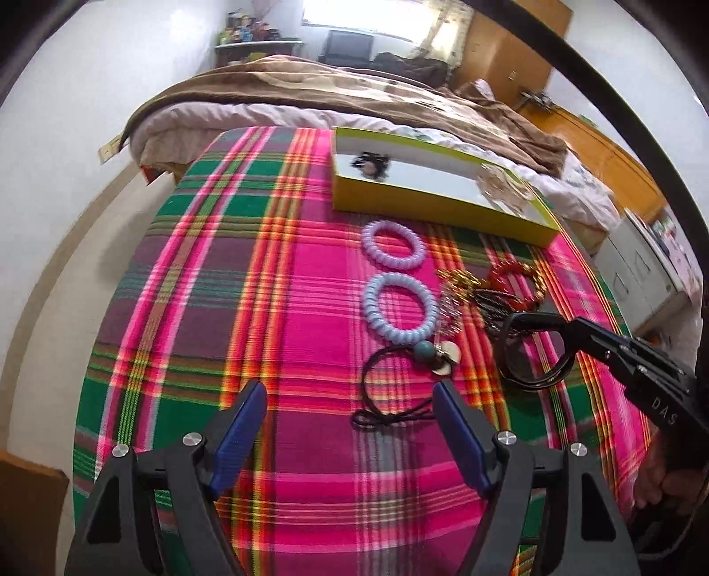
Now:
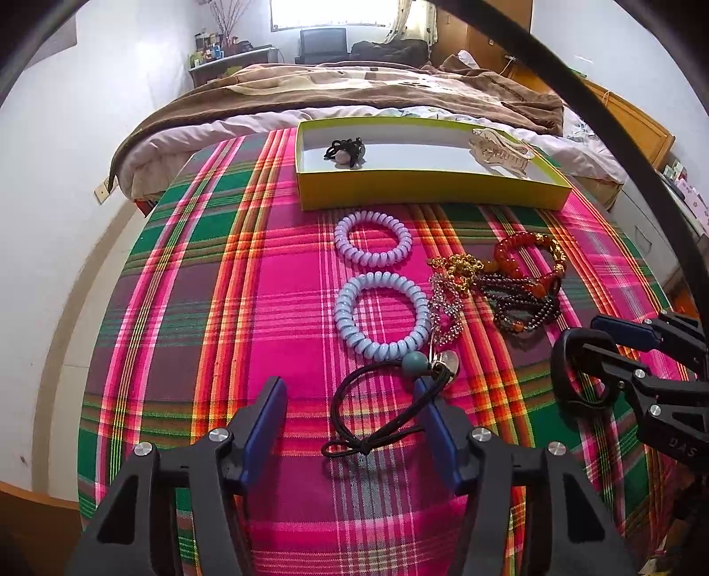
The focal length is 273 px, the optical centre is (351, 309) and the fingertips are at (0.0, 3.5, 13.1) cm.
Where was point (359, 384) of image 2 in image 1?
[379, 361]
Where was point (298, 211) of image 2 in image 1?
[329, 209]
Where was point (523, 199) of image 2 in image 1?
[517, 234]
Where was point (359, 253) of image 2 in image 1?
[383, 255]
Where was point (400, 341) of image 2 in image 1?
[414, 330]
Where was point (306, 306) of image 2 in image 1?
[336, 290]
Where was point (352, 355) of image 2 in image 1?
[373, 336]
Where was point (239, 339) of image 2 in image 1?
[276, 309]
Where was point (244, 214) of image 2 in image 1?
[278, 200]
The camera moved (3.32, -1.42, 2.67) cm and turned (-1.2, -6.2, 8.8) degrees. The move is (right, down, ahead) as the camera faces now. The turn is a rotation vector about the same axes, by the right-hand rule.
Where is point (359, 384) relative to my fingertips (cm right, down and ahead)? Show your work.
Same point in image 1: (379, 361)
Lens distortion: small
Corrected for the turn = (379, 361) rotated by (1.2, 6.2, -8.8) degrees = (416, 349)
Parallax in x = 416 - 359 = 57 px
Pixels from centre = 416 - 351 = 65 px
Depth = (focal length × move right - pixels from centre × move ahead) / parallax = (273 × 3.32 - 65 × 2.67) / 57 = (906.36 - 173.55) / 57 = 732.81 / 57 = 12.9 cm
Right of the camera = (x - centre x) × depth / focal length = (359 - 351) × 12.9 / 273 = 0.4 cm
Down from the camera = (y - centre y) × depth / focal length = (384 - 309) × 12.9 / 273 = 3.5 cm
Offset = (right, down, depth) - fingertips = (0.4, 3.5, 12.9) - (0.0, 3.5, 13.1) = (0.4, 0.0, -0.2) cm
Between the fingers? yes
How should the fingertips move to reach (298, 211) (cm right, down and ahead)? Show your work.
Same point in image 1: (329, 209)
Lens distortion: small
Corrected for the turn = (329, 209) rotated by (1.2, 6.2, -8.8) degrees = (343, 205)
Parallax in x = 343 - 298 = 45 px
Pixels from centre = 343 - 351 = -8 px
Depth = (focal length × move right - pixels from centre × move ahead) / parallax = (273 × 3.32 - (-8) × 2.67) / 45 = (906.36 - (-21.36)) / 45 = 927.72 / 45 = 20.6 cm
Right of the camera ≈ -4.3 cm
Down from the camera ≈ -7.9 cm
Offset = (right, down, depth) - fingertips = (-4.3, -7.9, 20.6) - (0.0, 3.5, 13.1) = (-4.3, -11.4, 7.5) cm
Between the fingers? no
